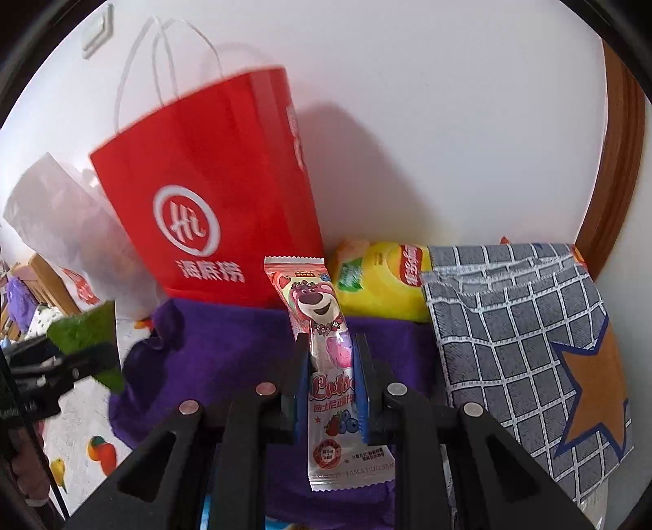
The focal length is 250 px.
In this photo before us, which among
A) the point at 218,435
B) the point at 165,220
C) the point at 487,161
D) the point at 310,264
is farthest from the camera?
the point at 487,161

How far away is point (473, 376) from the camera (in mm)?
176

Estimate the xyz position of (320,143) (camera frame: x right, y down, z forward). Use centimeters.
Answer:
(-1.4, -15.7, 26.8)

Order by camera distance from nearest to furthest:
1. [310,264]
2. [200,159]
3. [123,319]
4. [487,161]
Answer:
[310,264] < [200,159] < [487,161] < [123,319]

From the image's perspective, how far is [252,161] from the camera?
0.160m

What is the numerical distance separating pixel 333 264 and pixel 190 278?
0.595ft

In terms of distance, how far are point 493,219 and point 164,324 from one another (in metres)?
0.486

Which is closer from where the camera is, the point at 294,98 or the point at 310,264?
the point at 310,264

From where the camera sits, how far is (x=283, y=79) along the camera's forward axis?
16.5 cm

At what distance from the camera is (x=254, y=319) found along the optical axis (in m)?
0.286

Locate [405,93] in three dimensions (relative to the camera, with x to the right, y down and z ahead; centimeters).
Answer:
(8.1, -20.1, 21.4)

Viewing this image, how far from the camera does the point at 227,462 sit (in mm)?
43

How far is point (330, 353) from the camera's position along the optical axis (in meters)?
0.109

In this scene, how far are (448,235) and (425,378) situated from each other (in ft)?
0.702

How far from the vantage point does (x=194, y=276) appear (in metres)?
0.273

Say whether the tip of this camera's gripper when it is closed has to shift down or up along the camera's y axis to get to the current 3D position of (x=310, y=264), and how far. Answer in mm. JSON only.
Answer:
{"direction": "up", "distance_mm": 43}

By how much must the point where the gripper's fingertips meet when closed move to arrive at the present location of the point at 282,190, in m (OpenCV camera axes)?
(-0.039, -0.103, 0.054)

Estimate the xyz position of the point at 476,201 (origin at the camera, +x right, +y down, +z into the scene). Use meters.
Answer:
(0.198, -0.102, 0.290)

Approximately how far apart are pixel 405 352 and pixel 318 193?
21.8 centimetres

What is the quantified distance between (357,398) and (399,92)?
0.287 m

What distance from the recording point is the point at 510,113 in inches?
7.79

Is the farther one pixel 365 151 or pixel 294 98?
pixel 365 151

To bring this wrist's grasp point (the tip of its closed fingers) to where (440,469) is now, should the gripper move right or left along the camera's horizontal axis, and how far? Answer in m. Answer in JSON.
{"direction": "right", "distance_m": 0.024}

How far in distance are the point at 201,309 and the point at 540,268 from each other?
440 millimetres

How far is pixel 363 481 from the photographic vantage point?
0.251 feet

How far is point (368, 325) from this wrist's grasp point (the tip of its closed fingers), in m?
0.133

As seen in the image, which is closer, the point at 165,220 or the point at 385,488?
the point at 385,488
